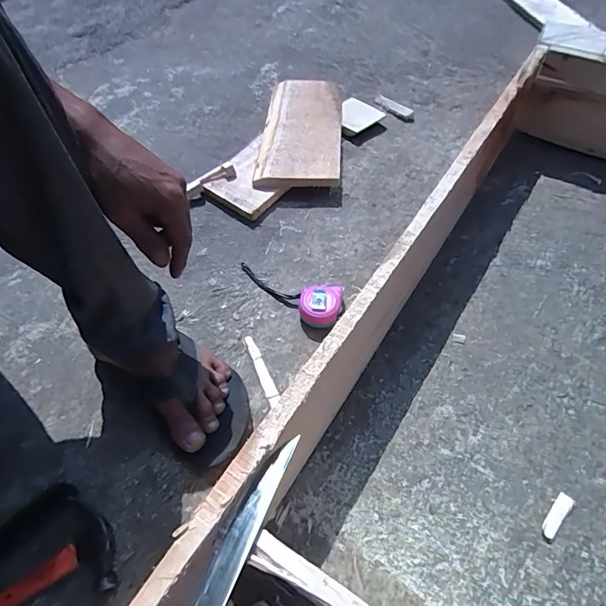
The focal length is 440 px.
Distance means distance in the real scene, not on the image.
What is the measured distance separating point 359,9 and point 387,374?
41.69 inches

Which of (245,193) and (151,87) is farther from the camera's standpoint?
(151,87)

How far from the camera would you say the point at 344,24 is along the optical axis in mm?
1137

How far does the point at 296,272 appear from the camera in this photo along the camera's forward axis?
673 mm

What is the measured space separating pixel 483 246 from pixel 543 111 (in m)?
0.314

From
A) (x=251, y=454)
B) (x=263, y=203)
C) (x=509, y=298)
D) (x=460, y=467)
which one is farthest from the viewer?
(x=263, y=203)

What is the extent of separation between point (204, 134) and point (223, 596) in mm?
808

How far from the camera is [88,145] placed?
14.55 inches

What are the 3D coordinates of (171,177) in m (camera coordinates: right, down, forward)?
(-0.123, -0.117, 0.407)

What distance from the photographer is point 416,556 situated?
1.445ft

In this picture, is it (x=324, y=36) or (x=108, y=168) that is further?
(x=324, y=36)

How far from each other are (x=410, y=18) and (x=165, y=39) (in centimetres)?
63.4

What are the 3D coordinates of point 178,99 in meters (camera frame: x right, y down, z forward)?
(-0.271, -0.443, 0.950)

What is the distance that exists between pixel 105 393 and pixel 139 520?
0.552 ft

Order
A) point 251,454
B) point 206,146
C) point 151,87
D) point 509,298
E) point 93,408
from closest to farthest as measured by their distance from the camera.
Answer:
1. point 251,454
2. point 93,408
3. point 509,298
4. point 206,146
5. point 151,87

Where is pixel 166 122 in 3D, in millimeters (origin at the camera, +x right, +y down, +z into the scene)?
(-289, -384, 924)

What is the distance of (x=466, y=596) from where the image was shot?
16.48 inches

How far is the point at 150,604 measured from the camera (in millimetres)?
302

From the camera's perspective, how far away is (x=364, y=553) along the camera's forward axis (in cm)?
44.4

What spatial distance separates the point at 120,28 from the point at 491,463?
131.8cm

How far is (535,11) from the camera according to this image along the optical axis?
1.122 meters

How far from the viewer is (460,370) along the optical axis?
0.561m
